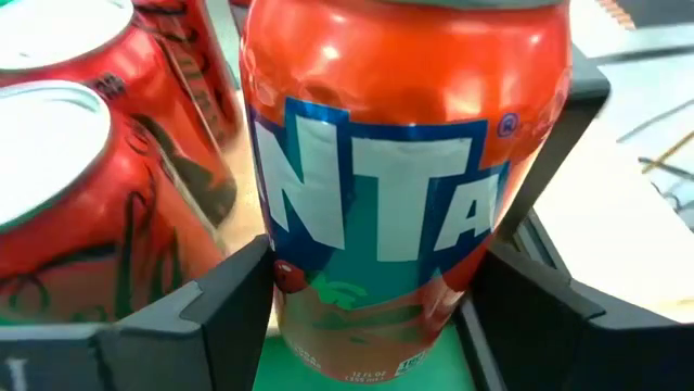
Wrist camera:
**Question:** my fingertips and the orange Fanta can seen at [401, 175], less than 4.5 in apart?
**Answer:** Yes.

